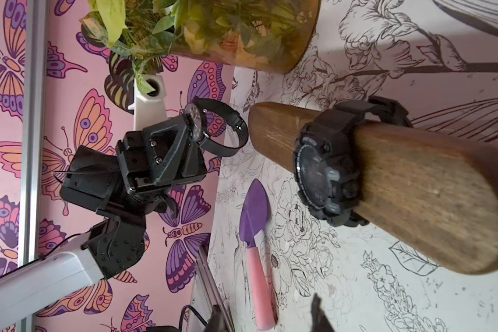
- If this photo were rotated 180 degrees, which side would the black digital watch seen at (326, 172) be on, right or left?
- Left.
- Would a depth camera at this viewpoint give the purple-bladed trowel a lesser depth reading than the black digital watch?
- No.
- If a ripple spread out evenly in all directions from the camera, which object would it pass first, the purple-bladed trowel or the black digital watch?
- The black digital watch.
